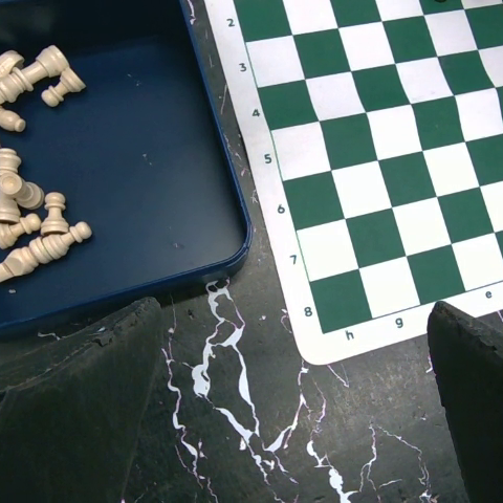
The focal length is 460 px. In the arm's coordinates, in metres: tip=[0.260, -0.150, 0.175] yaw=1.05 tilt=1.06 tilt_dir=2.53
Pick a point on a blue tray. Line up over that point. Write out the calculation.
Blue tray: at (122, 149)
Where the gripper would land: (258, 324)
Offset right in the image ≈ -0.096 m
Offset up in the image ≈ 0.118 m
Image right, in the arm's axes = (cos(yaw), sin(yaw)) = (cos(1.05), sin(1.05)) = (0.498, 0.867)
Image up, in the arm's axes = (-sin(yaw), cos(yaw)) = (-0.867, 0.498)
Move = offset right * image right + offset up * image up = -0.096 * (0.498, 0.867) + 0.118 * (-0.867, 0.498) = (-0.150, -0.024) m
Target = tip + move = (0.260, -0.150) + (-0.150, -0.024) = (0.110, -0.174) m
Distance to move = sqrt((-0.150)^2 + (-0.024)^2) = 0.152 m
Lined up before moving (within 0.02 m)? 0.152 >= 0.02, so no
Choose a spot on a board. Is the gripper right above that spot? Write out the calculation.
Board: at (461, 180)
Where the gripper would land: (258, 324)
Offset right in the image ≈ 0.152 m
Offset up in the image ≈ 0.109 m
Image right, in the arm's axes = (cos(yaw), sin(yaw)) = (cos(1.05), sin(1.05)) = (0.498, 0.867)
Image up, in the arm's axes = (-sin(yaw), cos(yaw)) = (-0.867, 0.498)
Move = offset right * image right + offset up * image up = 0.152 * (0.498, 0.867) + 0.109 * (-0.867, 0.498) = (-0.019, 0.186) m
Target = tip + move = (0.260, -0.150) + (-0.019, 0.186) = (0.241, 0.036) m
Distance to move = sqrt((-0.019)^2 + 0.186^2) = 0.187 m
Lined up (within 0.02 m)? 0.187 >= 0.02, so no
